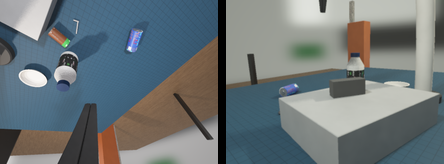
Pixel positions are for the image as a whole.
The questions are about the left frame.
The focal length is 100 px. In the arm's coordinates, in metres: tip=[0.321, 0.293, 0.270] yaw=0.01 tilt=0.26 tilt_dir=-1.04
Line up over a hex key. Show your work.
Hex key: at (77, 25)
Spot straight below the gripper: (89, 32)
Offset right in the image ≈ -0.030 m
Offset up in the image ≈ 0.022 m
Image right, in the arm's axes = (cos(yaw), sin(yaw)) = (cos(0.01), sin(0.01)) = (1.000, 0.010)
Image up, in the arm's axes = (-sin(yaw), cos(yaw)) = (-0.010, 1.000)
Move = offset right · image right + offset up · image up = -0.030 · (1.000, 0.010) + 0.022 · (-0.010, 1.000) = (-0.030, 0.022) m
New position = tip + move = (0.321, 0.293) + (-0.030, 0.022) = (0.291, 0.315) m
Length of the move = √((-0.030)² + 0.022²) = 0.037 m
Lined up before moving (within 0.02 m)? 0.037 ≥ 0.02, so no
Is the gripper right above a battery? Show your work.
Battery: at (59, 37)
Spot straight below the gripper: (89, 32)
Offset right in the image ≈ -0.080 m
Offset up in the image ≈ 0.001 m
Image right, in the arm's axes = (cos(yaw), sin(yaw)) = (cos(0.01), sin(0.01)) = (1.000, 0.010)
Image up, in the arm's axes = (-sin(yaw), cos(yaw)) = (-0.010, 1.000)
Move = offset right · image right + offset up · image up = -0.080 · (1.000, 0.010) + 0.001 · (-0.010, 1.000) = (-0.080, 0.000) m
New position = tip + move = (0.321, 0.293) + (-0.080, 0.000) = (0.241, 0.293) m
Length of the move = √((-0.080)² + 0.000²) = 0.080 m
Lined up (within 0.02 m)? 0.080 ≥ 0.02, so no
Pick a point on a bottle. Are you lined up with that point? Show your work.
Bottle: at (66, 70)
Spot straight below the gripper: (89, 32)
Offset right in the image ≈ -0.068 m
Offset up in the image ≈ -0.057 m
Image right, in the arm's axes = (cos(yaw), sin(yaw)) = (cos(0.01), sin(0.01)) = (1.000, 0.010)
Image up, in the arm's axes = (-sin(yaw), cos(yaw)) = (-0.010, 1.000)
Move = offset right · image right + offset up · image up = -0.068 · (1.000, 0.010) + (-0.057) · (-0.010, 1.000) = (-0.067, -0.058) m
New position = tip + move = (0.321, 0.293) + (-0.067, -0.058) = (0.254, 0.235) m
Length of the move = √((-0.067)² + (-0.058)²) = 0.089 m
Lined up (within 0.02 m)? 0.089 ≥ 0.02, so no
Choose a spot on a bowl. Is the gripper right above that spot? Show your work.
Bowl: at (33, 78)
Spot straight below the gripper: (89, 32)
Offset right in the image ≈ -0.223 m
Offset up in the image ≈ -0.148 m
Image right, in the arm's axes = (cos(yaw), sin(yaw)) = (cos(0.01), sin(0.01)) = (1.000, 0.010)
Image up, in the arm's axes = (-sin(yaw), cos(yaw)) = (-0.010, 1.000)
Move = offset right · image right + offset up · image up = -0.223 · (1.000, 0.010) + (-0.148) · (-0.010, 1.000) = (-0.222, -0.150) m
New position = tip + move = (0.321, 0.293) + (-0.222, -0.150) = (0.099, 0.143) m
Length of the move = √((-0.222)² + (-0.150)²) = 0.268 m
Lined up (within 0.02 m)? 0.268 ≥ 0.02, so no
